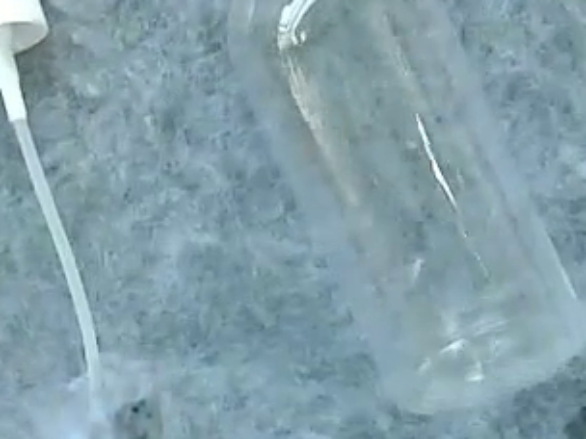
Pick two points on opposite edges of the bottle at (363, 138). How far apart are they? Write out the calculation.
Real size ≈ 4.5 cm
Edge pixels: (288, 174), (477, 86)
Size in the image = √((477 - 288)² + (174 - 86)²) = 208 px
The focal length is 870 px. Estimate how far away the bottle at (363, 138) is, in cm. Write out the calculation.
Distance = focal length × real size / size in the image = 870 × 4.5 / 208 = 18.8 cm
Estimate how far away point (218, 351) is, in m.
0.21
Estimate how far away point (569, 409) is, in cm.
20.0
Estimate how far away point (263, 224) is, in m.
0.20
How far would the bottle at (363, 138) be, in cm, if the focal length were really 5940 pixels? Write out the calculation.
Distance = focal length × real size / size in the image = 5940 × 4.5 / 208 = 128.5 cm
